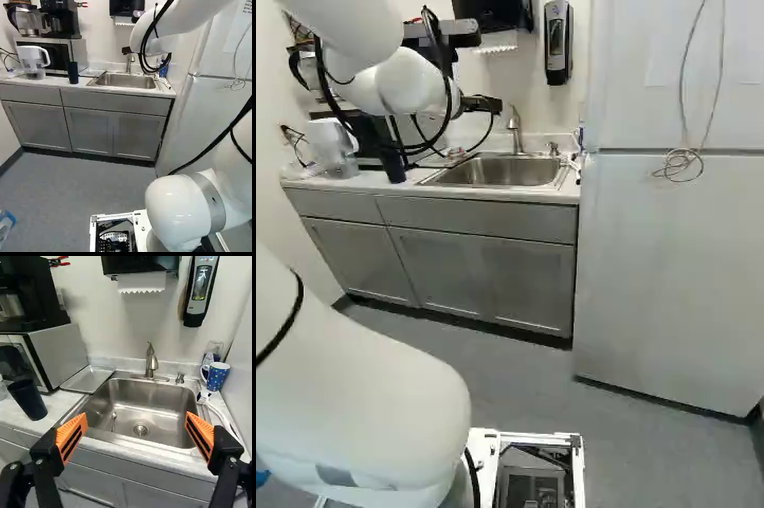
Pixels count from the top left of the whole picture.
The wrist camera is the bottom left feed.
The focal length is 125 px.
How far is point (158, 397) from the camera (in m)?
0.794
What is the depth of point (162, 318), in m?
0.703
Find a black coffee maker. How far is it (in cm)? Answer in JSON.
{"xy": [17, 287], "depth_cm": 51.7}
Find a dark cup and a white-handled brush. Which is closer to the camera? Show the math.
Dark cup: pixel (27, 400), depth ~ 46.8 cm
White-handled brush: pixel (217, 411), depth ~ 54.1 cm
Compare the depths: 46.8 < 54.1
Closer: dark cup
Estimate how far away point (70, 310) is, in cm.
80.7
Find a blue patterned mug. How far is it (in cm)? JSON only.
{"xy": [217, 376], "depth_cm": 62.8}
